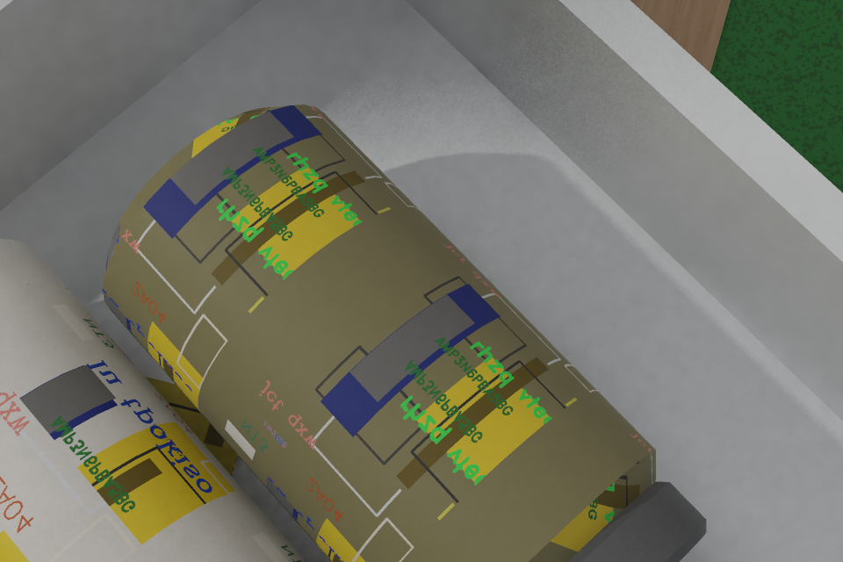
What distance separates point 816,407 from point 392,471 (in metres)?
0.125

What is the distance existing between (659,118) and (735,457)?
0.302 ft

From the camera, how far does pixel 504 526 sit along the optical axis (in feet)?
0.876

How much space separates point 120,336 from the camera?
35.4 centimetres

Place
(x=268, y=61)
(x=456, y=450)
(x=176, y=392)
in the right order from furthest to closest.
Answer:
(x=268, y=61), (x=176, y=392), (x=456, y=450)

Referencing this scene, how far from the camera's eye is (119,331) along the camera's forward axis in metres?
0.354

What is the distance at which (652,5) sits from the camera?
38.0 cm

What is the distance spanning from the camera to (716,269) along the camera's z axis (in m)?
0.335

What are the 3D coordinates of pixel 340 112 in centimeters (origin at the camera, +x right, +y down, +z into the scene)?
(-2.2, -4.6, 37.1)

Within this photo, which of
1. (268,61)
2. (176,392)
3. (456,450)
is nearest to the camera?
(456,450)

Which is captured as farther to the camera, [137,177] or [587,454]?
[137,177]

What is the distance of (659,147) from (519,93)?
0.059m

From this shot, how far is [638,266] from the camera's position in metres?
0.354

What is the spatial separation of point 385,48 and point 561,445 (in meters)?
0.146

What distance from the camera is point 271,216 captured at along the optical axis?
289mm

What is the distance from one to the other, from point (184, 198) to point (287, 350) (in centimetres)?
4.1

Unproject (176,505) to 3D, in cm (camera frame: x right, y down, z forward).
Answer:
(-5.1, 4.7, 28.2)

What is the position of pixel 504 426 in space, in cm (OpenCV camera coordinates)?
(1.7, 2.9, 27.4)

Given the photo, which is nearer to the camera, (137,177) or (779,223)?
(779,223)

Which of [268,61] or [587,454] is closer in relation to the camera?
[587,454]

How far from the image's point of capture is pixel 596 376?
34.6 centimetres

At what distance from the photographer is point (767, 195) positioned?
0.931ft

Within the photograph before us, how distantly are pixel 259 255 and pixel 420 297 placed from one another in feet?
0.115
